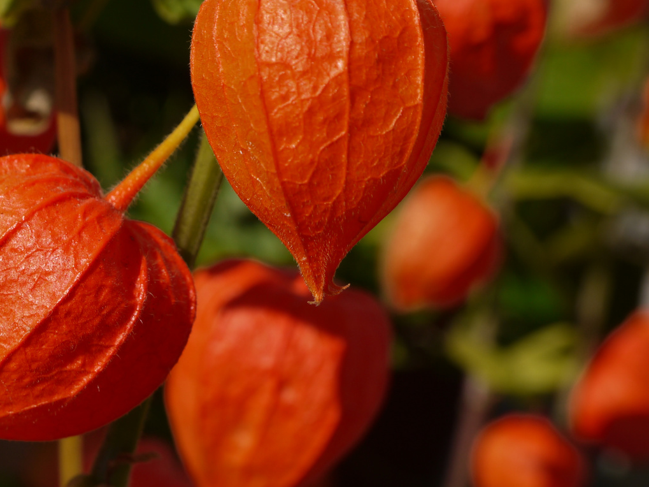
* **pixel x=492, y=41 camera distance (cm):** 29.3
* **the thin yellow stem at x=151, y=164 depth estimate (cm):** 23.1
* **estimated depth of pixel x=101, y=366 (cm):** 21.7
